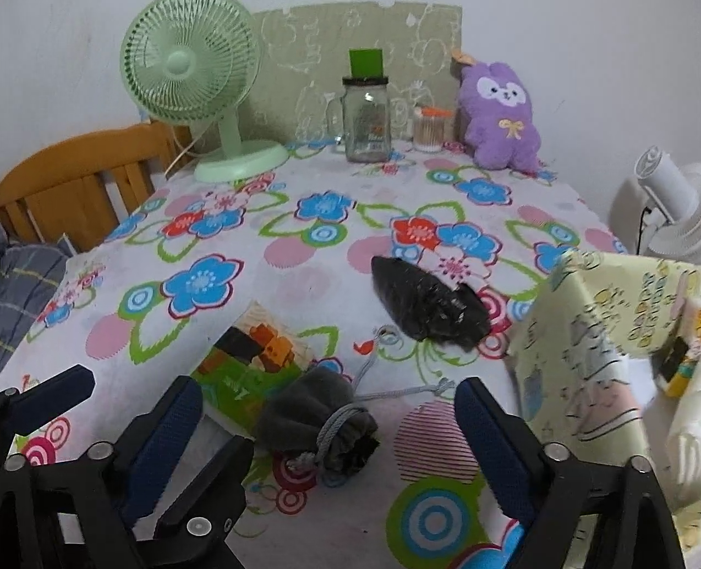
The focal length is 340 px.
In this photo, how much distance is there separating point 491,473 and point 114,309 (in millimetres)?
344

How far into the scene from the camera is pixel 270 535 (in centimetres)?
14.0

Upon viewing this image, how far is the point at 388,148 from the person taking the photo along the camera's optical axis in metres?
0.506

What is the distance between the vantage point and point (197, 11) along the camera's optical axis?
29.7 centimetres

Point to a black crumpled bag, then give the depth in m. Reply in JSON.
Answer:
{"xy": [430, 307], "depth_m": 0.217}

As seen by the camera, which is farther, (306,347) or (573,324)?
(306,347)

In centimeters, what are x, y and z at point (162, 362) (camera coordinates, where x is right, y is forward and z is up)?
(-14.8, 23.3, -6.2)

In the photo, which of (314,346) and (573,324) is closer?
(573,324)

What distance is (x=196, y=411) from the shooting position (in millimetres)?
102

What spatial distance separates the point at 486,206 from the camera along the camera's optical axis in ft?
1.303

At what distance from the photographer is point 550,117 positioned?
0.551 metres

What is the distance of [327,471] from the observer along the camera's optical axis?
171 millimetres

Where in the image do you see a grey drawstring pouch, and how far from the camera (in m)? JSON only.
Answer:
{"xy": [319, 428], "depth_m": 0.158}

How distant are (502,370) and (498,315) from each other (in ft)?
0.181

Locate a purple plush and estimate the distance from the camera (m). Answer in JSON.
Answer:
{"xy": [498, 120], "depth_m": 0.463}

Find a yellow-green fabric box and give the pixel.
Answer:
(628, 340)

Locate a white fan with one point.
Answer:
(683, 208)

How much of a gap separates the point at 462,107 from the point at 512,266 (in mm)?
356

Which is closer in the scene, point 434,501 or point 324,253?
point 434,501

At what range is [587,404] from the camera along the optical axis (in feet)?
0.354

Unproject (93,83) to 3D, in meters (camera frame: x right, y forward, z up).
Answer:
(-0.585, 0.511, 0.474)

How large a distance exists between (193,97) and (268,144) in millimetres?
200
